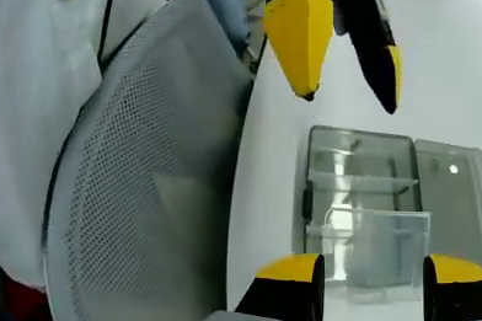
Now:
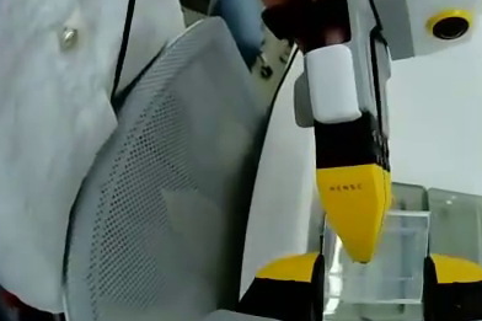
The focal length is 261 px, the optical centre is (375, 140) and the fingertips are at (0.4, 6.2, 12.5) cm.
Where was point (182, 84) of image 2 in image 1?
[165, 53]
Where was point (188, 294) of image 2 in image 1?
[173, 276]
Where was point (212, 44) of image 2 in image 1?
[194, 14]
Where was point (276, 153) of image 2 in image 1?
[259, 125]
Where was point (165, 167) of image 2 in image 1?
[150, 136]
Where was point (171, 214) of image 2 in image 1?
[156, 186]
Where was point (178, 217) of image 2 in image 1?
[163, 189]
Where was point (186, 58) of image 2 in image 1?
[169, 25]
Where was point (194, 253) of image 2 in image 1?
[179, 230]
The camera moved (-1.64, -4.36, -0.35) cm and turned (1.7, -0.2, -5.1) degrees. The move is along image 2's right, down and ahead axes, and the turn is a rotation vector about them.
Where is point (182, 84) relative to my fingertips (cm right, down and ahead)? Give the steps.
Match in image 1: (165, 53)
Lens distortion: too large to triangulate
Depth by eye ≈ 18.0 cm
Right of the camera ≈ -17.0 cm
Down from the camera ≈ -5.0 cm
From the fingertips = (right, down, depth) − fingertips = (-17.0, -5.0, 18.0) − (0.4, 6.2, 12.5) = (-17.4, -11.2, 5.5) cm
Would the fingertips close on that exact spot? no
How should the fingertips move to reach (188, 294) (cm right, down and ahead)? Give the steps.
Match in image 1: (173, 276)
Lens distortion: too large to triangulate
Depth by eye ≈ 16.7 cm
Right of the camera ≈ -17.7 cm
Down from the camera ≈ 14.6 cm
From the fingertips = (right, down, depth) − fingertips = (-17.7, 14.6, 16.7) − (0.4, 6.2, 12.5) = (-18.1, 8.4, 4.2) cm
Would the fingertips close on that exact spot? no
